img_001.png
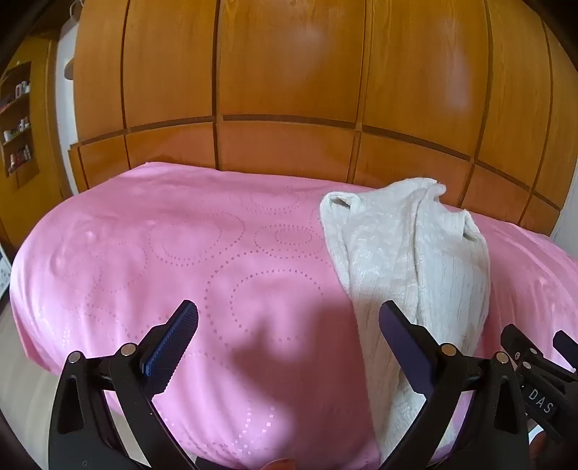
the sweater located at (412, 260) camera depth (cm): 23.2
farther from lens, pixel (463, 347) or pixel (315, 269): pixel (315, 269)
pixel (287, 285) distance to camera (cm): 25.9
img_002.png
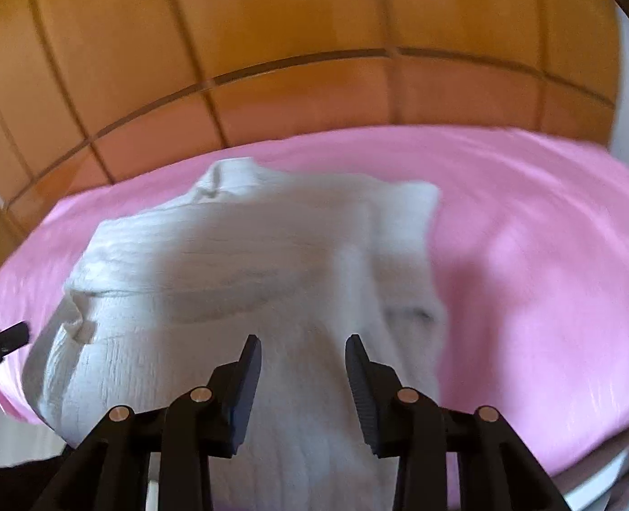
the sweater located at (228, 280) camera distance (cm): 24.4
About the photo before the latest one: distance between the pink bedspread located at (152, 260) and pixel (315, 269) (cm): 22.8
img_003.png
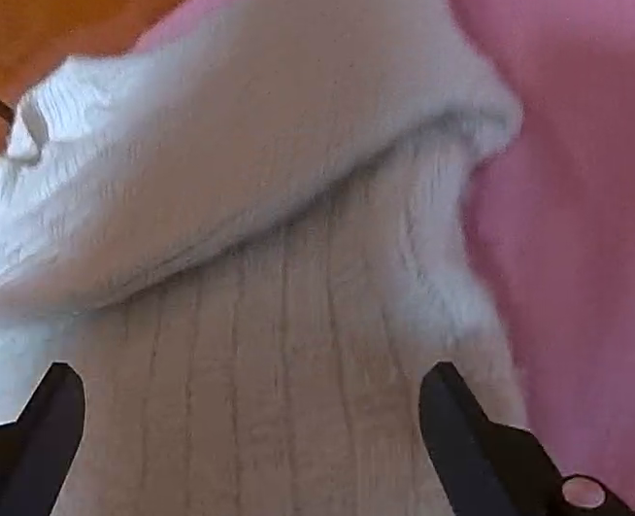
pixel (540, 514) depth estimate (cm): 7.7
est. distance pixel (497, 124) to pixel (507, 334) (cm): 6.7
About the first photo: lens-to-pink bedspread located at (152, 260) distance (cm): 27.0
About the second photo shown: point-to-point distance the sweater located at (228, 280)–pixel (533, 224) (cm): 32.1
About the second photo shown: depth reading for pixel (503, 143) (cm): 39.4
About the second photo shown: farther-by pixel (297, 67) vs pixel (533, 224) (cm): 23.1
